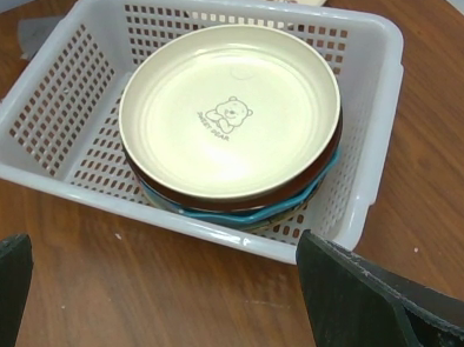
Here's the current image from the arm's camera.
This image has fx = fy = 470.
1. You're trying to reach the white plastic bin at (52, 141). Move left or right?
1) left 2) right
1
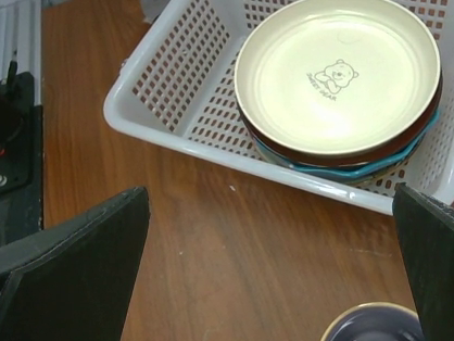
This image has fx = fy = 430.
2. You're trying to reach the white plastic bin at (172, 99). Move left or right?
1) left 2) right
1
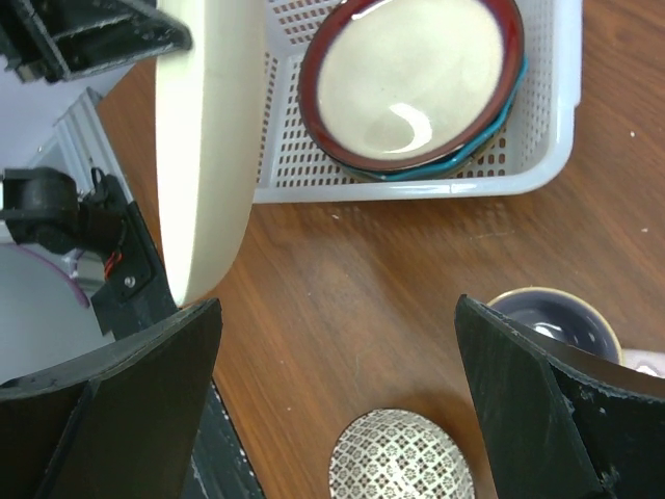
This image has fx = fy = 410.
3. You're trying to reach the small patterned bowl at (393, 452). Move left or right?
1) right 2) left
1
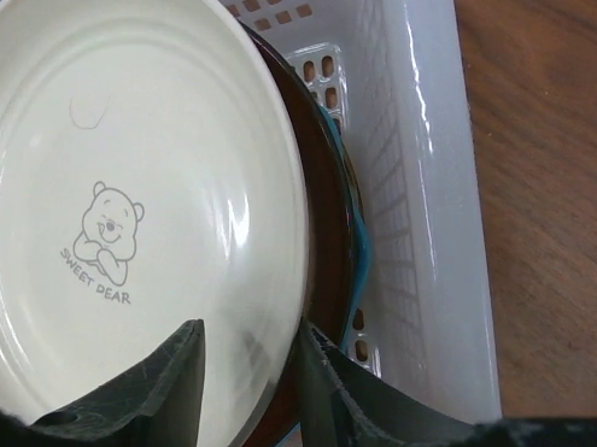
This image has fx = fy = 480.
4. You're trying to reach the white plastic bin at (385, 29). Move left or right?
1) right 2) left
1
